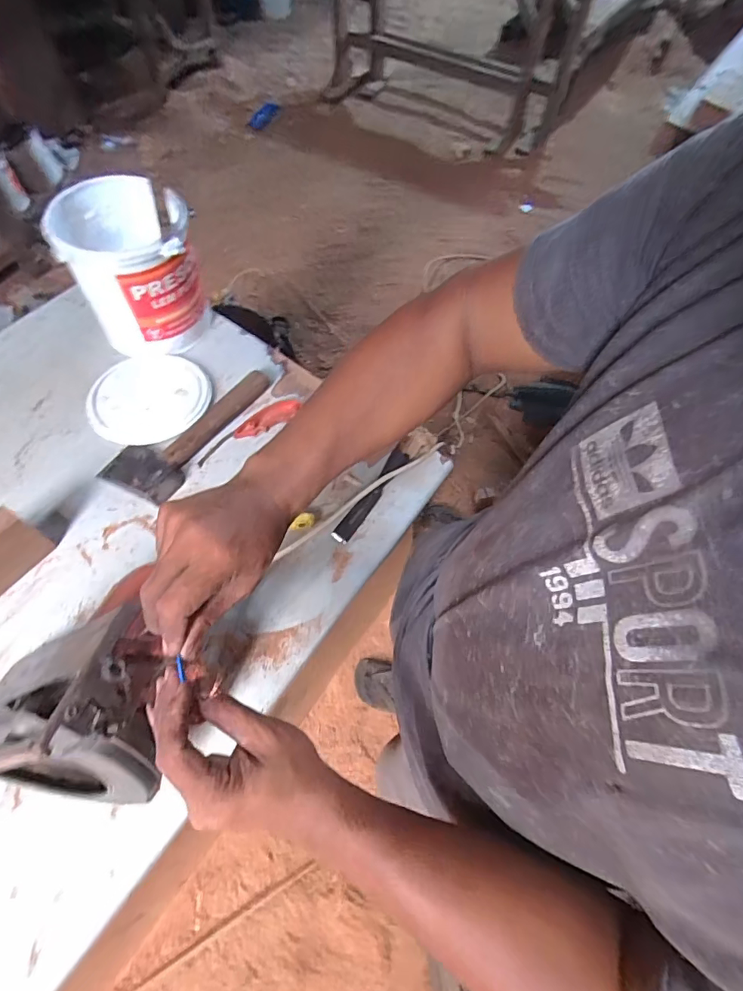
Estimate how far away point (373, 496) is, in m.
0.675
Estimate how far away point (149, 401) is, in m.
0.722
